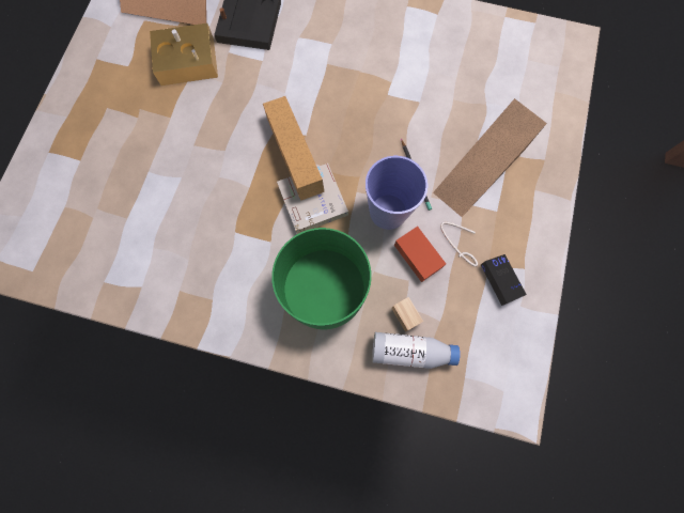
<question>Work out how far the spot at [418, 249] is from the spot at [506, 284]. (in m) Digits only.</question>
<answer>0.149</answer>
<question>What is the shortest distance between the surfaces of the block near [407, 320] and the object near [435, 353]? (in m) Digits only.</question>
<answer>0.007</answer>
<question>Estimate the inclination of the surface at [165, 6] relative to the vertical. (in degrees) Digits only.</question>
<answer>46</answer>
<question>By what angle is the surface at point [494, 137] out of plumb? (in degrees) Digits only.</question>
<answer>63</answer>
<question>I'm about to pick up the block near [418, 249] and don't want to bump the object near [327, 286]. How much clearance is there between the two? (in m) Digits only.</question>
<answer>0.068</answer>
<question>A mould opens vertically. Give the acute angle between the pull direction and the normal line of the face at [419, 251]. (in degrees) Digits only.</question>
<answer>0</answer>
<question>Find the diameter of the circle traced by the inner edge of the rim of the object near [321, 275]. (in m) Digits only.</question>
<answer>0.133</answer>
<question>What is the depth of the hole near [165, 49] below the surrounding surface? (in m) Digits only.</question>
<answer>0.006</answer>
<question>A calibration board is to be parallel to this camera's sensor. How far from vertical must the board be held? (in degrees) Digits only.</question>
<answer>75</answer>
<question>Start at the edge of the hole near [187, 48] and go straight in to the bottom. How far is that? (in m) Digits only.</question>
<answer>0.008</answer>
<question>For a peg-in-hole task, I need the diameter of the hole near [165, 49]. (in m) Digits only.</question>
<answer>0.029</answer>
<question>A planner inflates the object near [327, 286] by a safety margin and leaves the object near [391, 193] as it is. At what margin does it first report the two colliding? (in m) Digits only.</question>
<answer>0.056</answer>
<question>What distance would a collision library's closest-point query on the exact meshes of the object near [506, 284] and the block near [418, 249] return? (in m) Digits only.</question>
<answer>0.062</answer>
